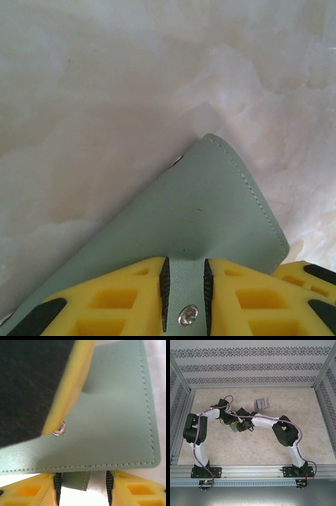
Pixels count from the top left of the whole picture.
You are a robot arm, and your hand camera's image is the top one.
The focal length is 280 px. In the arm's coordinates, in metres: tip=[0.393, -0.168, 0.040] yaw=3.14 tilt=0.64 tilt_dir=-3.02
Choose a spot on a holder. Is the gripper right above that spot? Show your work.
Holder: at (190, 210)
Going straight down, the gripper lands at: (179, 263)
Error right in the picture ≈ 0.006 m
Error up in the picture ≈ 0.019 m
Picture right, in the arm's axes = (cos(yaw), sin(yaw)) = (cos(3.14), sin(3.14)) = (-1.000, 0.002)
Picture up, in the arm's axes = (-sin(yaw), cos(yaw)) = (-0.002, -1.000)
Move = error right × picture right + error up × picture up = 0.006 × (-1.000, 0.002) + 0.019 × (-0.002, -1.000) = (-0.006, -0.019) m
Target = tip + move = (0.393, -0.168) + (-0.006, -0.019) = (0.387, -0.187) m
Distance to move = √((-0.006)² + (-0.019)²) = 0.01992 m
Lined up (within 0.02 m)? 0.01992 < 0.02, so yes
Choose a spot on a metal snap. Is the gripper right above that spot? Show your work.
Metal snap: at (188, 315)
Going straight down, the gripper lands at: (179, 263)
Error right in the picture ≈ 0.003 m
Error up in the picture ≈ -0.026 m
Picture right, in the arm's axes = (cos(yaw), sin(yaw)) = (cos(3.14), sin(3.14)) = (-1.000, 0.002)
Picture up, in the arm's axes = (-sin(yaw), cos(yaw)) = (-0.002, -1.000)
Move = error right × picture right + error up × picture up = 0.003 × (-1.000, 0.002) + (-0.026) × (-0.002, -1.000) = (-0.003, 0.026) m
Target = tip + move = (0.393, -0.168) + (-0.003, 0.026) = (0.390, -0.142) m
Distance to move = √((-0.003)² + 0.026²) = 0.026 m
Lined up (within 0.02 m)? 0.026 ≥ 0.02, so no
